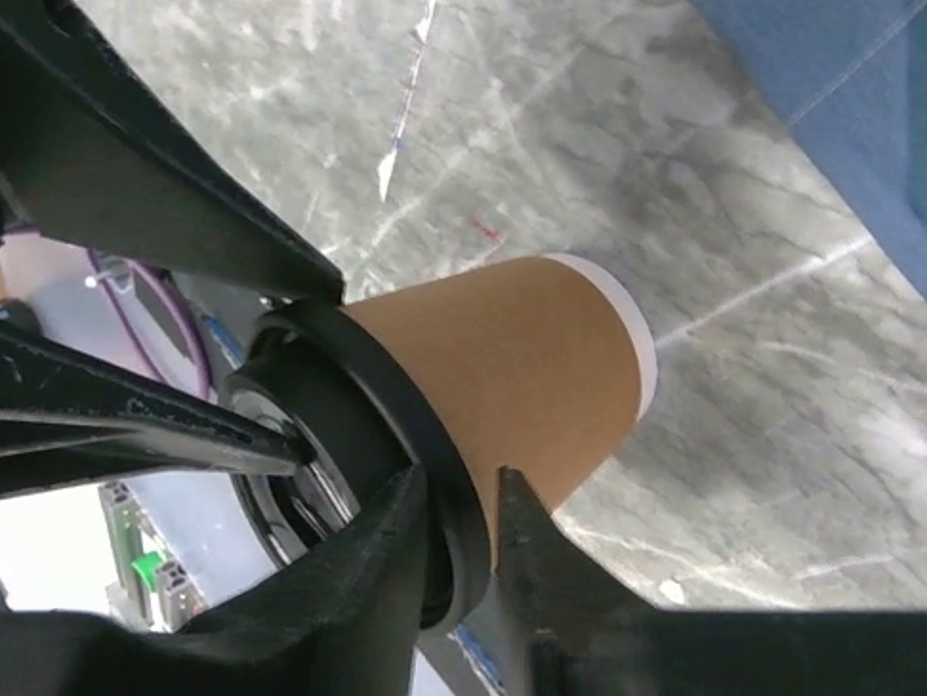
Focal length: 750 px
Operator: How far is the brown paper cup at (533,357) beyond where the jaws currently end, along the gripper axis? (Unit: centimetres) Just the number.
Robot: 4.0
